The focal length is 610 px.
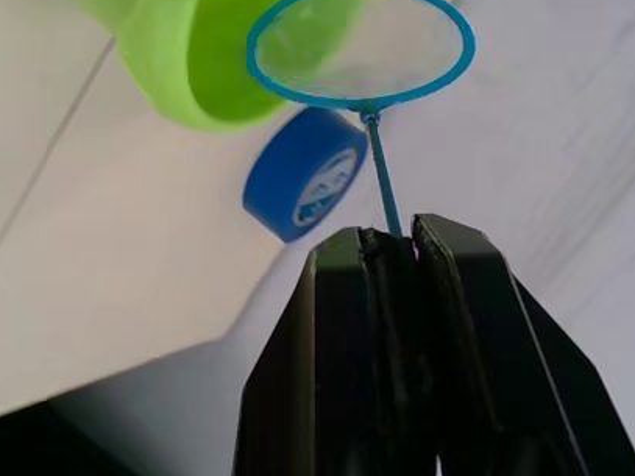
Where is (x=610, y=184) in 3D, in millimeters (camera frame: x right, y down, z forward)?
(275, -50, 558)

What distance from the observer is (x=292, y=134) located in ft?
1.404

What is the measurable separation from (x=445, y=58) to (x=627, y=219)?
43.3cm

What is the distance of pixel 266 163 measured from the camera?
43.7cm

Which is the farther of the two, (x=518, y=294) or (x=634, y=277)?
(x=634, y=277)

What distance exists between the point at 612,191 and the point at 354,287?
0.561m

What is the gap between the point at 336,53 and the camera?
0.210m

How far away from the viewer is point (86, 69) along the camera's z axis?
0.787 feet

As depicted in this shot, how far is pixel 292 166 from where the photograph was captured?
0.427 meters

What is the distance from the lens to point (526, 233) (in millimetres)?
587

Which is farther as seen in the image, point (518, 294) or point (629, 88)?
point (629, 88)

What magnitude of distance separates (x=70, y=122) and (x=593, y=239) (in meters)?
0.479

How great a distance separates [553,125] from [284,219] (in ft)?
0.967

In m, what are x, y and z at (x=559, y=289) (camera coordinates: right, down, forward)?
(0.232, 0.049, 0.577)

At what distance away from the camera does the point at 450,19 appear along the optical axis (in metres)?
0.206

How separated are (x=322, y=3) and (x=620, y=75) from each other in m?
0.441

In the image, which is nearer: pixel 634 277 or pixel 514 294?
pixel 514 294

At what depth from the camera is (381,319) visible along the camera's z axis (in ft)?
0.234

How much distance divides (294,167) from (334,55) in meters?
0.218

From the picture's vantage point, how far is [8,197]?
0.862 feet

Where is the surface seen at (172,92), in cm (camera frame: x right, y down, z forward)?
(-5.4, -5.4, 23.0)
